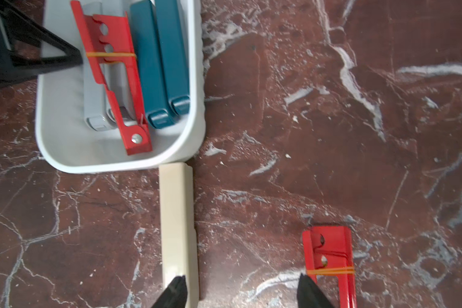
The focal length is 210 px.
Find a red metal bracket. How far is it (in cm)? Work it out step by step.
Location: (134, 135)
Endpoints: (95, 80), (137, 67)
Size in the image = √((137 - 95)² + (80 - 67)²) = 44 px
Real size ≈ 4.4 cm
Distance = focal length · real size / size in the image = 210 · 4.4 / 44 = 21.0 cm
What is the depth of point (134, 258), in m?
0.238
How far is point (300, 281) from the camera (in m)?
0.093
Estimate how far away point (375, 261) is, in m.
0.202
